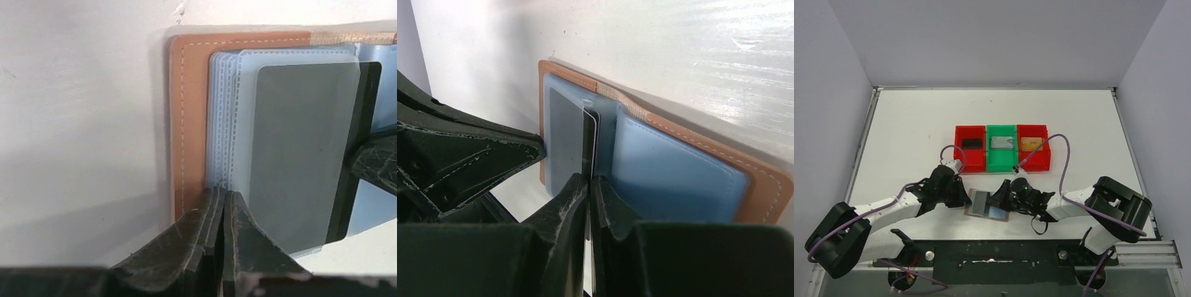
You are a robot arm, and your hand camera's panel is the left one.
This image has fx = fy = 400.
How far to the side of the end effector does the dark grey card at 298,148 lie? Use a full sentence. The left-right offset of the dark grey card at 298,148 with respect to the end effector is 2.9 cm to the right.
In the direction the fingers point, how far is the dark grey card at 298,148 ahead of the jaws? Use a full sentence. The gripper's remaining advance to be level with the dark grey card at 298,148 is 2.2 cm.
